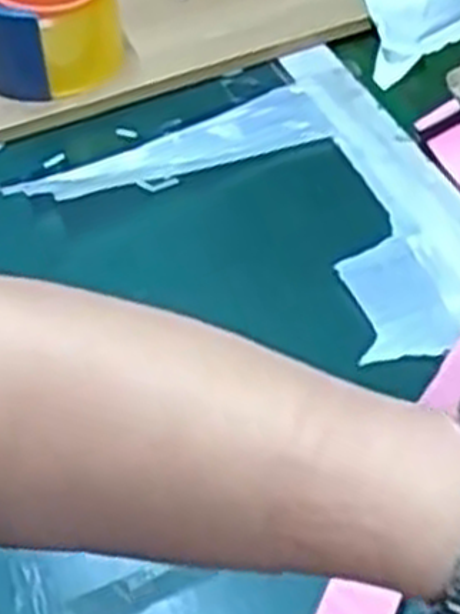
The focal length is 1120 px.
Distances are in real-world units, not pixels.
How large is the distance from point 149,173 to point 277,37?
174mm

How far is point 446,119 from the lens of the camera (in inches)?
28.42

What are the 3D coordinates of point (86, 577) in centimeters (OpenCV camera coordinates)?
(-6.6, 12.4, 53.9)

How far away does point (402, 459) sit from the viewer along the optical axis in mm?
300

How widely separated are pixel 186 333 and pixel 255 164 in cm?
43.1

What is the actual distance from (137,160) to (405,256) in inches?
8.08

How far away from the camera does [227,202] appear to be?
0.743 m

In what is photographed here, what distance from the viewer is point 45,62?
2.600 feet

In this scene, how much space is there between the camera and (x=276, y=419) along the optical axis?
0.304m

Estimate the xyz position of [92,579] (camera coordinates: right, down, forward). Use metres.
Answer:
(-0.063, 0.124, 0.537)

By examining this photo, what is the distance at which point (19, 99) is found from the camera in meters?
0.824

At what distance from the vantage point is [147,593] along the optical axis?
1.740 feet

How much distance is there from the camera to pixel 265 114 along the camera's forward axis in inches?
30.66

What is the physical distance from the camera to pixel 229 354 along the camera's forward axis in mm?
322

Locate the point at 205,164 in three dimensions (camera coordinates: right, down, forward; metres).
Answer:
(-0.017, -0.095, 0.744)
